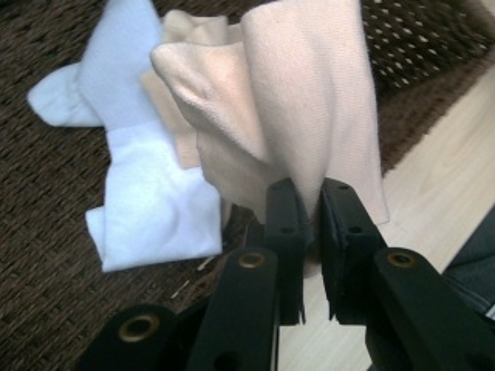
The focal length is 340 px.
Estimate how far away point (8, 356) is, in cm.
22.3
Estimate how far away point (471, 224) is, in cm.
33.6
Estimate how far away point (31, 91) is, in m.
0.225
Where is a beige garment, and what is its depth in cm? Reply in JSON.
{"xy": [274, 96], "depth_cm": 9.6}
